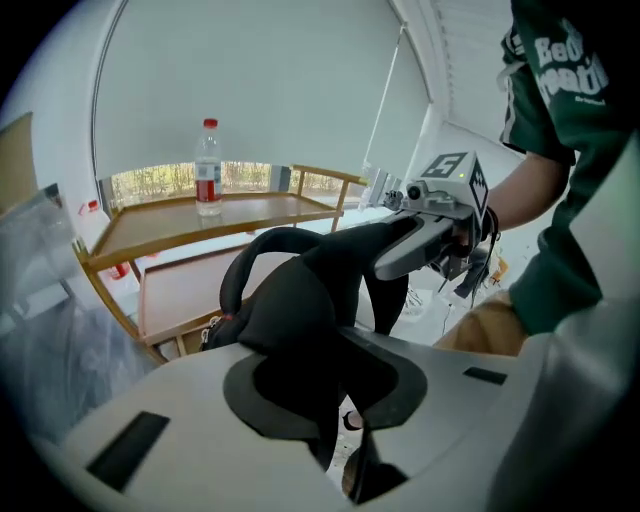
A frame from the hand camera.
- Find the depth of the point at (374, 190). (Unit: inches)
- Roughly 88.1 inches.
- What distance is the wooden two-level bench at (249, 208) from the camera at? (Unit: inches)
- Roughly 15.7 inches.
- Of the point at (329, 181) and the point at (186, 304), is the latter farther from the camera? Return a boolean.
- False
